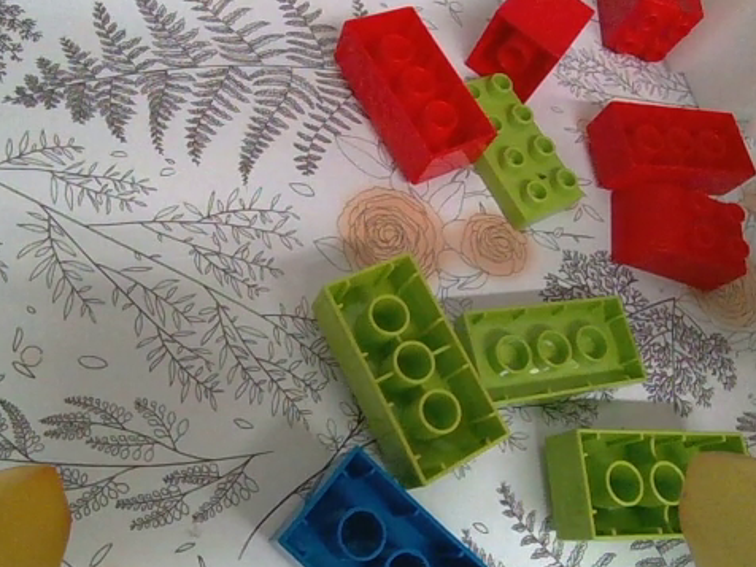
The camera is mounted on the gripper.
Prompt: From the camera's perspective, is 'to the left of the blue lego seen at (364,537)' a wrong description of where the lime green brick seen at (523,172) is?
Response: Yes

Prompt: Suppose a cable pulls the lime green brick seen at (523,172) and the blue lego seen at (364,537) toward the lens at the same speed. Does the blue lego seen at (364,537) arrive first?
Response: Yes

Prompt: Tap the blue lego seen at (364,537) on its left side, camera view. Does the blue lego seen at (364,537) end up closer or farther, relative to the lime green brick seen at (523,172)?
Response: Closer

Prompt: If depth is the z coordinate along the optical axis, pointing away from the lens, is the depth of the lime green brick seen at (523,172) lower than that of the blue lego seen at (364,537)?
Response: No

